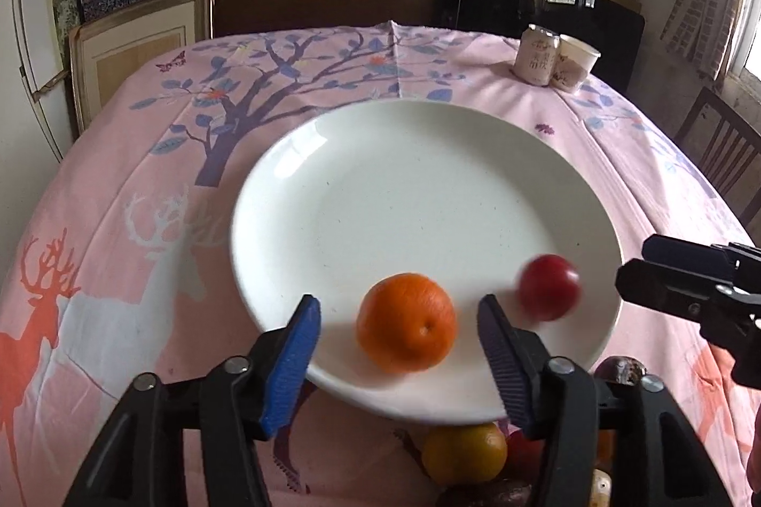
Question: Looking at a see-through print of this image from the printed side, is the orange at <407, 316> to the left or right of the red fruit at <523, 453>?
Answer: left

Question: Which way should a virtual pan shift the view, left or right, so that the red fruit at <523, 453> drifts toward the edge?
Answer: left

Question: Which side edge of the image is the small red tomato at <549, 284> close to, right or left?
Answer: right

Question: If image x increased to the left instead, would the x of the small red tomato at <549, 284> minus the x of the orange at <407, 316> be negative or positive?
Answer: negative

